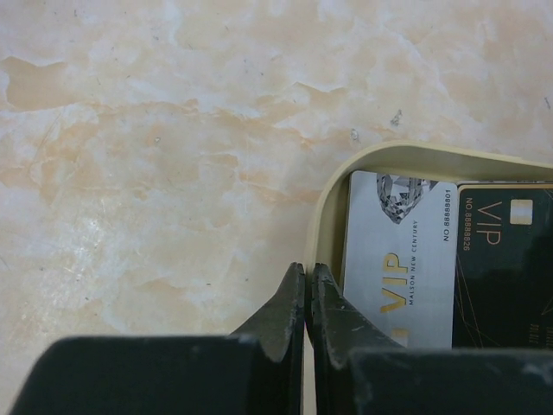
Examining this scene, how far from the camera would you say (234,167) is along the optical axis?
0.638 ft

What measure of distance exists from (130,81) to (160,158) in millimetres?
45

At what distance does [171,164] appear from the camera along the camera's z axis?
7.66 inches

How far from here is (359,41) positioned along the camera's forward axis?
205 millimetres

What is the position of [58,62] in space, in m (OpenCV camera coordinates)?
(-0.113, -0.075, 0.202)

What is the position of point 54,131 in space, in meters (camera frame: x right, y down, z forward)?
(-0.111, -0.038, 0.196)

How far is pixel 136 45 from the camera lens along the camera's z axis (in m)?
0.204

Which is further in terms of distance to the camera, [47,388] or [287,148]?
[287,148]

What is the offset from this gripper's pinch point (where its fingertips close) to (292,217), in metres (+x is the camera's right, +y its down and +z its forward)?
(-0.004, -0.014, 0.042)

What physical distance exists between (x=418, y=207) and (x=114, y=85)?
0.166 metres

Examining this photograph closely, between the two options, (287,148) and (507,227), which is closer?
(507,227)

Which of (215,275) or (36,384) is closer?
(36,384)

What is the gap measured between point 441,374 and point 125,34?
0.222 m

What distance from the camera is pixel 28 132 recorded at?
0.644 feet

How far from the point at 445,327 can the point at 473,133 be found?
0.106 metres

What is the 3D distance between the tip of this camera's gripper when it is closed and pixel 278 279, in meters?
0.039

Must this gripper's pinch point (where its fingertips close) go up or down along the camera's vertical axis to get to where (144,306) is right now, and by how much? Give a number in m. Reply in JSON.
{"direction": "down", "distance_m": 0.028}

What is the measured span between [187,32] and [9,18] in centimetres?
9.1

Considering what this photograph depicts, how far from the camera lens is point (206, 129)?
0.648 ft

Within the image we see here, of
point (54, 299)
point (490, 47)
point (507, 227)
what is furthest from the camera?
point (490, 47)

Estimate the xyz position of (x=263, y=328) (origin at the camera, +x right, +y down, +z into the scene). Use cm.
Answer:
(-0.3, 2.8, 8.6)

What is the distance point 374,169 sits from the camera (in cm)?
17.1

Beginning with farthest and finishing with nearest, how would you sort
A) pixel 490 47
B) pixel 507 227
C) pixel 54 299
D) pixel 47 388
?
1. pixel 490 47
2. pixel 54 299
3. pixel 507 227
4. pixel 47 388

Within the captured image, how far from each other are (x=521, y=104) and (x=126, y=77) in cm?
21.8

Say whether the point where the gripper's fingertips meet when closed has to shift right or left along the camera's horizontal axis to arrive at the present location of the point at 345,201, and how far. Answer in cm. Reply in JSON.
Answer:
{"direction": "right", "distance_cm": 1.9}

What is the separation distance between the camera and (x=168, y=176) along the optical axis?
0.194 m

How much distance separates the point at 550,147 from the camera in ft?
0.648
